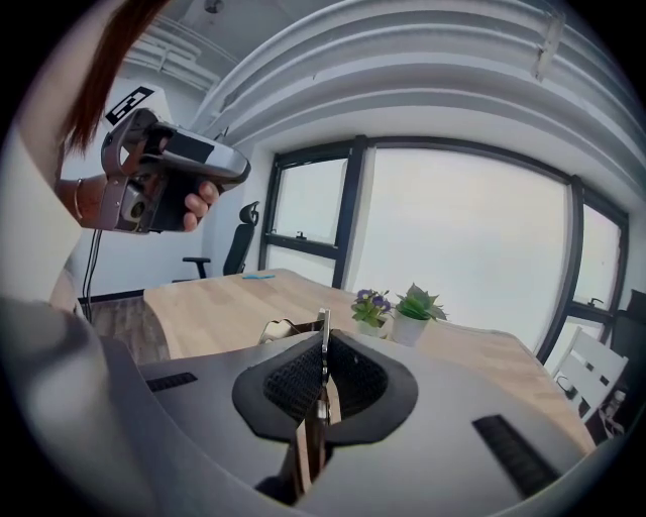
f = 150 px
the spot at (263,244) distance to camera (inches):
59.0
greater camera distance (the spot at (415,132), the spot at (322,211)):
spot at (322,211)
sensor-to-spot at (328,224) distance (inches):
46.9
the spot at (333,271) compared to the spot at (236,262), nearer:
spot at (236,262)
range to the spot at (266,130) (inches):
43.3
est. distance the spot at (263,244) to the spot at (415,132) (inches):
63.0
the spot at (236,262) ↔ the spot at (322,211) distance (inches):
29.8
